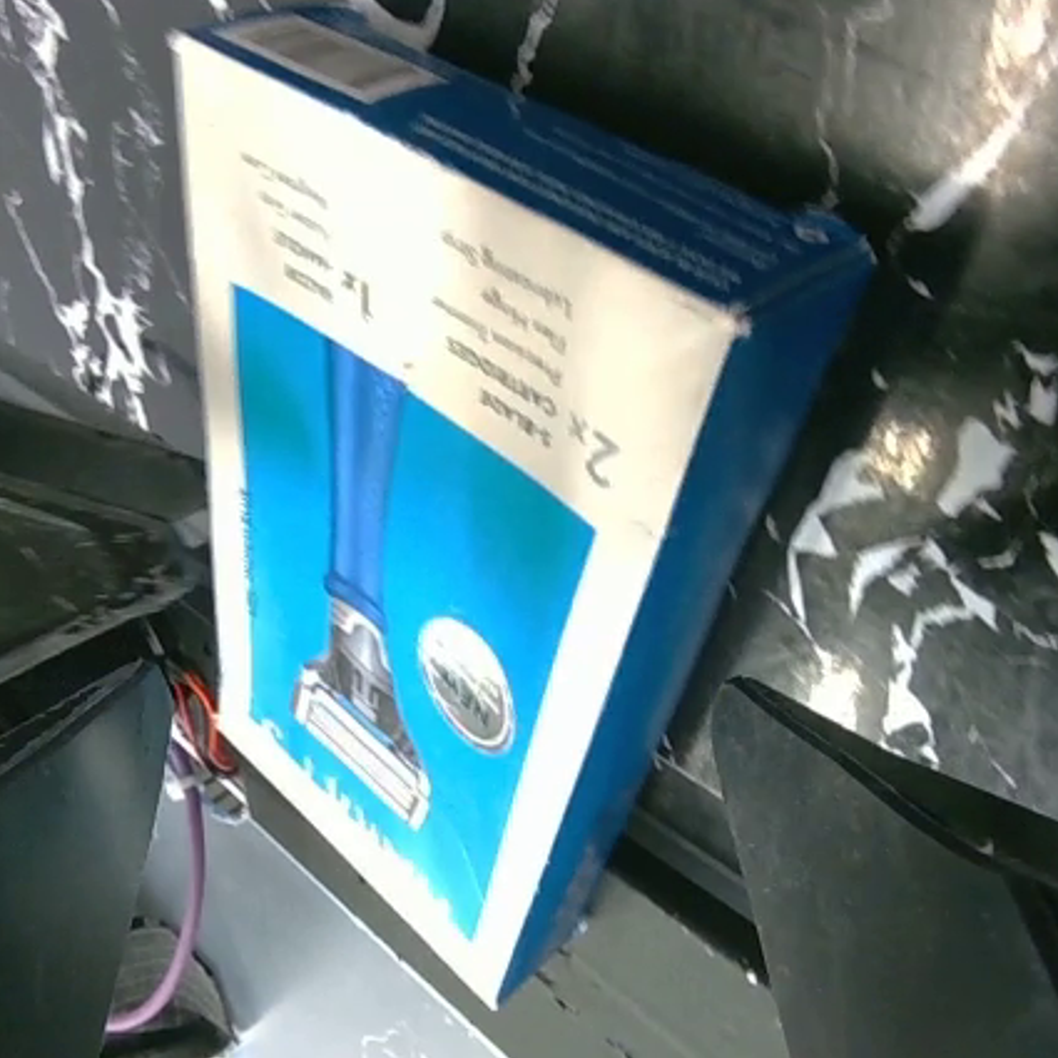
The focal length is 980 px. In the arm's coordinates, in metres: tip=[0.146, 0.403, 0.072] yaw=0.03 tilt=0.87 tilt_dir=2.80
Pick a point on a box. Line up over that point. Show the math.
Box: pixel (514, 354)
Going straight down, the gripper lands at: (539, 637)
Gap right in the image: about -0.006 m
Gap up in the image: about 0.049 m
Image right, in the arm's axes = (cos(yaw), sin(yaw)) = (cos(0.03), sin(0.03)) = (1.000, 0.030)
Image up, in the arm's axes = (-sin(yaw), cos(yaw)) = (-0.030, 1.000)
Move = gap right * image right + gap up * image up = -0.006 * (1.000, 0.030) + 0.049 * (-0.030, 1.000) = (-0.007, 0.049) m
Goal = tip + move = (0.146, 0.403) + (-0.007, 0.049) = (0.139, 0.452) m
Distance to move = sqrt((-0.007)^2 + 0.049^2) = 0.049 m
Lined up already (within 0.02 m)? 0.049 >= 0.02, so no
